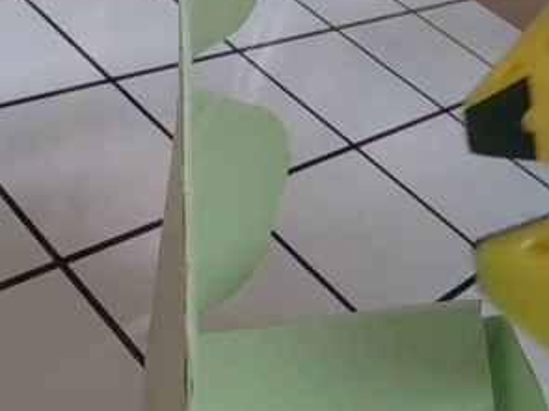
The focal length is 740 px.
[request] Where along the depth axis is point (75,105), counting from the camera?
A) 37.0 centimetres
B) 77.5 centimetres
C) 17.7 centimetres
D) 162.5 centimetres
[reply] A
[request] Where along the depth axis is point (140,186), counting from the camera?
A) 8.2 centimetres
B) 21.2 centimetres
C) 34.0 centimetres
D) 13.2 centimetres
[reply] C
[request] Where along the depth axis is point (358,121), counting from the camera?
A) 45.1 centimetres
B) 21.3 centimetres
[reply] A
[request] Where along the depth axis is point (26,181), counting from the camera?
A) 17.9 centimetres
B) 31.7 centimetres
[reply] B
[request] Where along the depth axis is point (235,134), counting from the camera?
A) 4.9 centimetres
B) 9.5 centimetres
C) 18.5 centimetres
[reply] C
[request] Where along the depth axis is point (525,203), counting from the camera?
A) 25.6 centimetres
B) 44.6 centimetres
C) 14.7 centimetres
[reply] B
